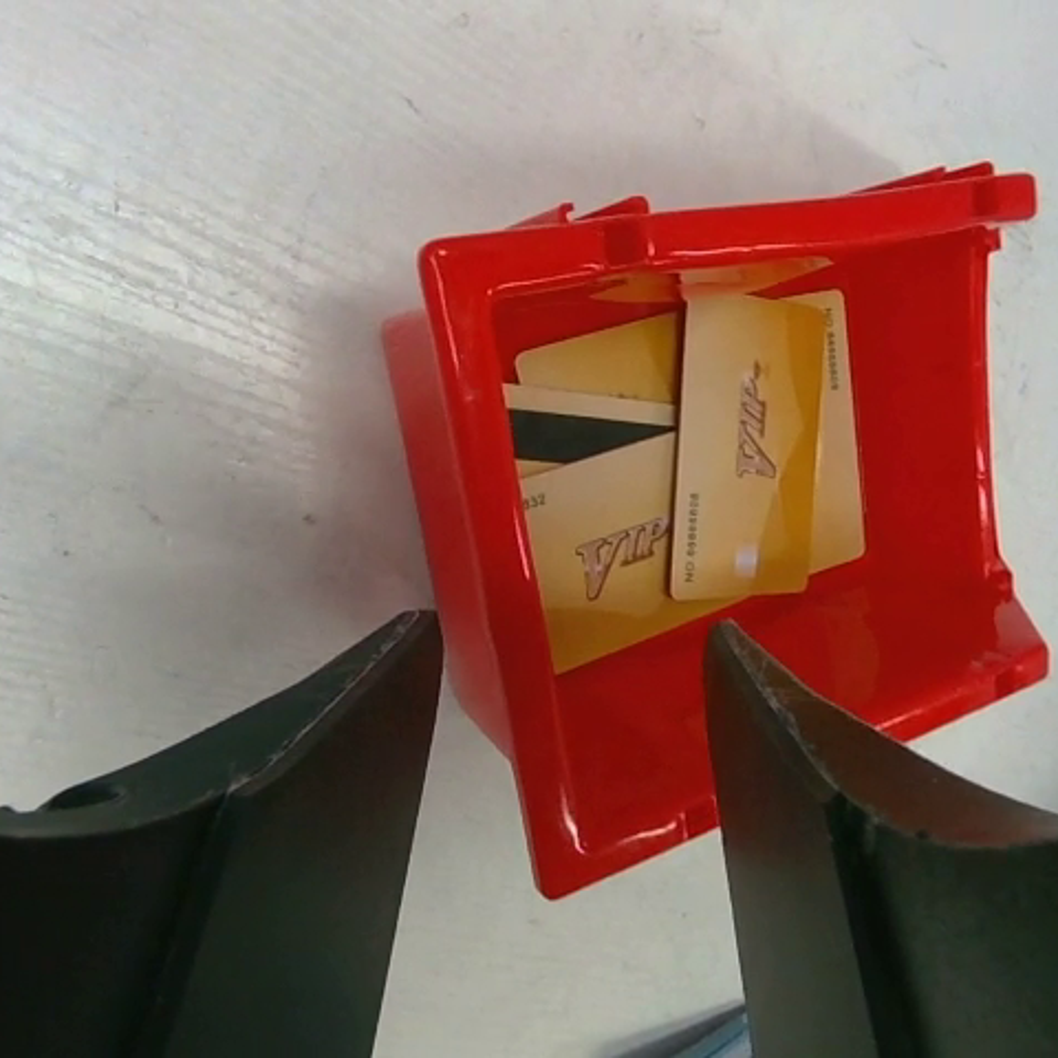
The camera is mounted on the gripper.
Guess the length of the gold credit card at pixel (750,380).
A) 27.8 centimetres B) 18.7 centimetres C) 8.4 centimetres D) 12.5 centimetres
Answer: C
